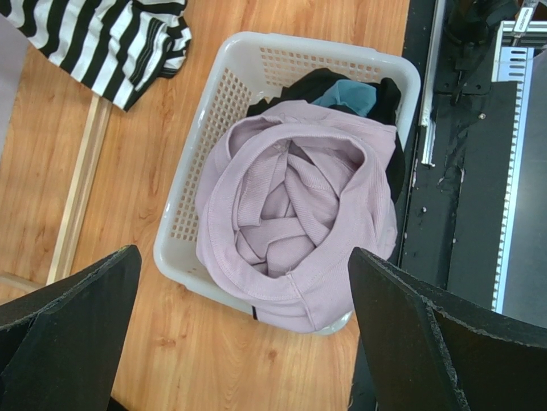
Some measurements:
Measured against the claw, the basket at pixel (x=219, y=103) lies left.
Relative to my fingers, the lilac garment at pixel (x=296, y=214) is on my right.
The approach-axis offset between the TCP and the basket at pixel (x=219, y=103) is 14.5 in.
The remaining forward travel before the fingers are even with the lilac garment at pixel (x=296, y=214) is 5.7 in.
